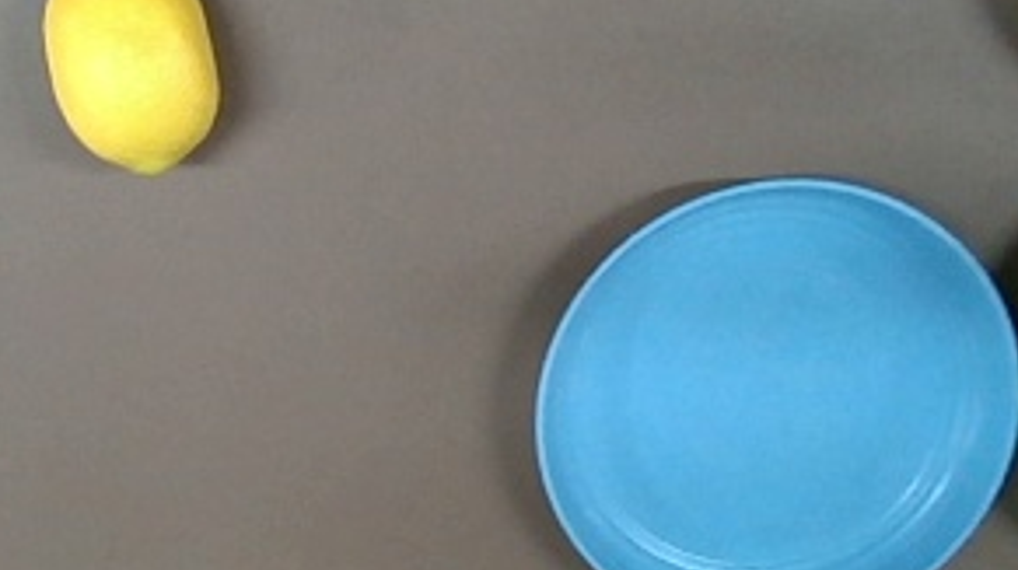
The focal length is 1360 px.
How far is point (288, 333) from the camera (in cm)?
57.5
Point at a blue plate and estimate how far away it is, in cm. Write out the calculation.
Position in the image: (778, 379)
Endpoints: (536, 407), (1016, 407)
Span in pixels = 1016 − 536 = 480 px
Real span ≈ 19.6 cm
Depth = focal length × real span / span in pixels = 1360 × 19.6 / 480 = 55.5 cm
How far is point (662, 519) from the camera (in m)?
0.58
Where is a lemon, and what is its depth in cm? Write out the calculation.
Position in the image: (124, 19)
Endpoints: (52, 66), (207, 40)
Span in pixels = √((207 − 52)² + (66 − 40)²) = 157 px
Real span ≈ 5.8 cm
Depth = focal length × real span / span in pixels = 1360 × 5.8 / 157 = 50.2 cm
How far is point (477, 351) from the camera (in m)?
0.58
